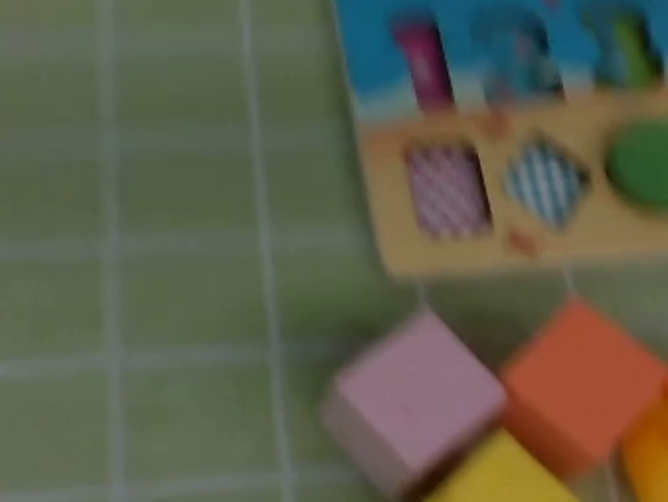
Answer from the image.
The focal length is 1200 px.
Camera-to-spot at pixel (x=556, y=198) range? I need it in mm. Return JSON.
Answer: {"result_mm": 434}
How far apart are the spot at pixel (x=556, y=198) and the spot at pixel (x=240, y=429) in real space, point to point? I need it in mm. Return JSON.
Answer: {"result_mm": 146}
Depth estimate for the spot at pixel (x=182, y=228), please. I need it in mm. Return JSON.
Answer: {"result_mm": 409}
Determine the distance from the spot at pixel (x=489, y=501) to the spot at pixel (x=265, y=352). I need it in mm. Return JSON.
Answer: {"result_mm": 93}
